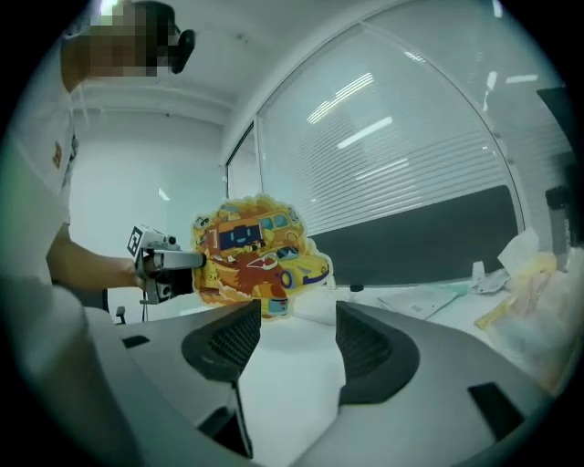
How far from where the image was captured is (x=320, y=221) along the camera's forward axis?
660 mm

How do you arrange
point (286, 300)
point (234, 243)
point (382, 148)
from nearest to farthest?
point (286, 300) < point (234, 243) < point (382, 148)

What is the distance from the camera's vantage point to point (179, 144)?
1474 mm

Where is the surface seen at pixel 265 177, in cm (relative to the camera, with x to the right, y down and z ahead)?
(-22.4, -43.7, 101.4)

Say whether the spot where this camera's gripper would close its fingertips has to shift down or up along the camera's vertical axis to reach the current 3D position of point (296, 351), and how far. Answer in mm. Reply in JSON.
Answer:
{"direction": "down", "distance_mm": 179}

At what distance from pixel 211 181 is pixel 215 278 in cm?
195.6

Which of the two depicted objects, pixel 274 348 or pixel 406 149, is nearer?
pixel 274 348

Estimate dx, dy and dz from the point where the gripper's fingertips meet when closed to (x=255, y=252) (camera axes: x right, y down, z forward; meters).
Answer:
(-0.053, -0.023, 0.107)

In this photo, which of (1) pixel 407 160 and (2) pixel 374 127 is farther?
(2) pixel 374 127

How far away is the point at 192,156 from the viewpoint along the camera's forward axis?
1571mm

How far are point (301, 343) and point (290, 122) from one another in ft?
3.796

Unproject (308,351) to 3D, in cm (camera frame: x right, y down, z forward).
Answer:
(2.9, 22.7, 21.6)

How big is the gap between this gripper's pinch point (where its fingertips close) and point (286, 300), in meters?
0.093

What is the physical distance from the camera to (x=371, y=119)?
1.449 ft

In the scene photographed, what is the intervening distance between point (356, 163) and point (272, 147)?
0.717 meters

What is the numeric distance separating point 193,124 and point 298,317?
2.963 metres

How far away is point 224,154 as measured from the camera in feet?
5.700

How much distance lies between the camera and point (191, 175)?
153.4 centimetres

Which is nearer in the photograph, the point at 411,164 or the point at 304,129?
the point at 411,164

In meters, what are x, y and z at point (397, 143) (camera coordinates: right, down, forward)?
(0.385, -0.336, 0.387)

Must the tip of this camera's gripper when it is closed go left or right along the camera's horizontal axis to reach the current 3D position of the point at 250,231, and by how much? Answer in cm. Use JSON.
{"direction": "left", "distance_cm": 6.6}

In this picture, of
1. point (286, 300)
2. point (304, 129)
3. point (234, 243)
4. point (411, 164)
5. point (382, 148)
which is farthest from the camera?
point (304, 129)

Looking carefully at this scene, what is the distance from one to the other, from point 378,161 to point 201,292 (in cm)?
67.1

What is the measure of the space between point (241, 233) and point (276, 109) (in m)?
1.283

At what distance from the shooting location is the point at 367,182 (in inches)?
19.28

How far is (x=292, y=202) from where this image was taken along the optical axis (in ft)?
2.635

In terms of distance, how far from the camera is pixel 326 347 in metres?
0.221
